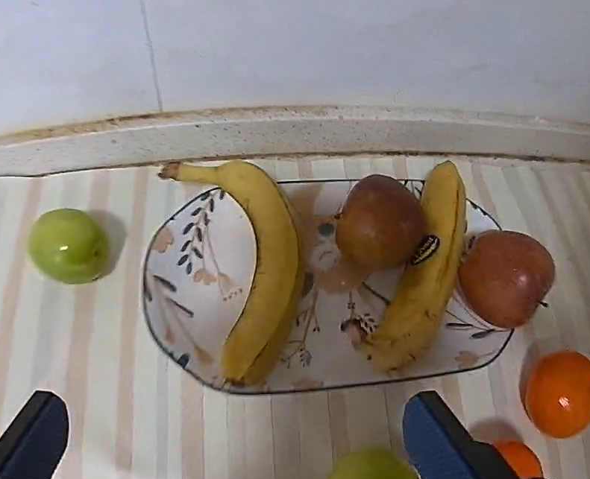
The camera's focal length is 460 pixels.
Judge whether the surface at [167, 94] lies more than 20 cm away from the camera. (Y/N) Y.
